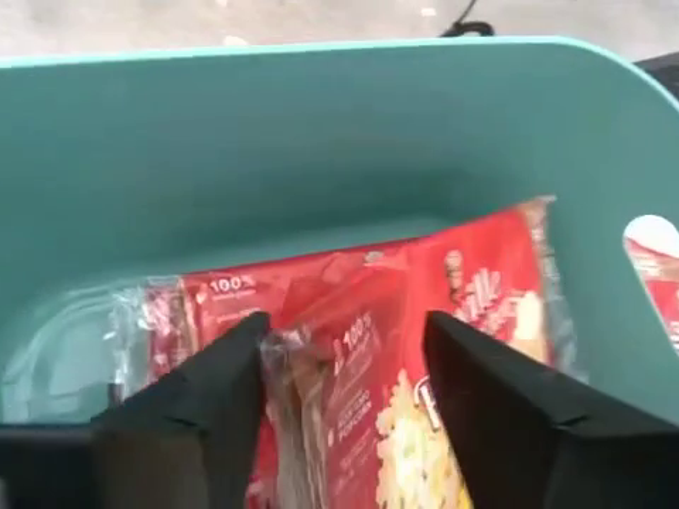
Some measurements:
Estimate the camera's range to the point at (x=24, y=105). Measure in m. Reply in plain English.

Looking through the camera, the point at (x=24, y=105) is about 0.109 m away.

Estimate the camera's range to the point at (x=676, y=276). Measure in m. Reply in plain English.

Looking through the camera, the point at (x=676, y=276) is about 0.286 m away.

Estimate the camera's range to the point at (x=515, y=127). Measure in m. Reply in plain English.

Looking through the camera, the point at (x=515, y=127) is about 0.196 m away.

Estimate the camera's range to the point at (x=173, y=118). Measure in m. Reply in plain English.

Looking through the camera, the point at (x=173, y=118) is about 0.132 m away.

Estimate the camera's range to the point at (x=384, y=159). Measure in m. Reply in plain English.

Looking through the camera, the point at (x=384, y=159) is about 0.193 m away.

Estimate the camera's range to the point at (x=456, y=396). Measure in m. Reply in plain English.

Looking through the camera, the point at (x=456, y=396) is about 0.090 m away.

